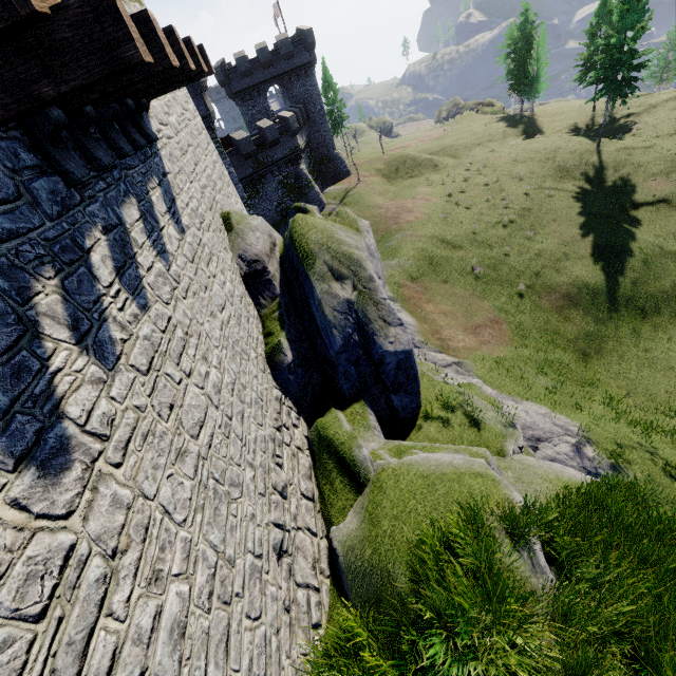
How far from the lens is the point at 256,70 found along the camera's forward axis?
1508 inches

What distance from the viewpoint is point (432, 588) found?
493 centimetres

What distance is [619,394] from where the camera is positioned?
66.1ft

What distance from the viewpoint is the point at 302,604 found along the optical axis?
6078 mm

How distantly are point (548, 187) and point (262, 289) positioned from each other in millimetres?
35937

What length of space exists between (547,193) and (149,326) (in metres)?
39.8

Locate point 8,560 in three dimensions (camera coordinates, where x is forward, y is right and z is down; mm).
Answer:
(2279, -2219, 1499)

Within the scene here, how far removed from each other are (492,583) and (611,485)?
557 centimetres

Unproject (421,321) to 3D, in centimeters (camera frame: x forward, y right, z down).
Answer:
(2225, 553, -108)

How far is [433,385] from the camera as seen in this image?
14.4 m

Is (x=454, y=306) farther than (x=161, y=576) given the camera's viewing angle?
Yes

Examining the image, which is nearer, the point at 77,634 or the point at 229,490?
the point at 77,634

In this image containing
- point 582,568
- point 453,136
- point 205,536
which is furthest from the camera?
point 453,136

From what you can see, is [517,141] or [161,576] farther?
[517,141]

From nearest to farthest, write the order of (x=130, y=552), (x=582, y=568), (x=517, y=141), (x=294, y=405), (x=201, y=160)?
(x=130, y=552) → (x=582, y=568) → (x=294, y=405) → (x=201, y=160) → (x=517, y=141)

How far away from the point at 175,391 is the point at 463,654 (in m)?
5.04

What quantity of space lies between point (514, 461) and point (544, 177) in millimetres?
36338

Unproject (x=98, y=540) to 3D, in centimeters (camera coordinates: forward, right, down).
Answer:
(295, -209, 176)

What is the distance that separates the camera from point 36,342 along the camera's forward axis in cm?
304

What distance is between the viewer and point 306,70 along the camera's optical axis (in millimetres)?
39219

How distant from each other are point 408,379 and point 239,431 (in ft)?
22.2

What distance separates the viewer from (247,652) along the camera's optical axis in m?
4.36

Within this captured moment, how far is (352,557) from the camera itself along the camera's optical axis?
21.6ft
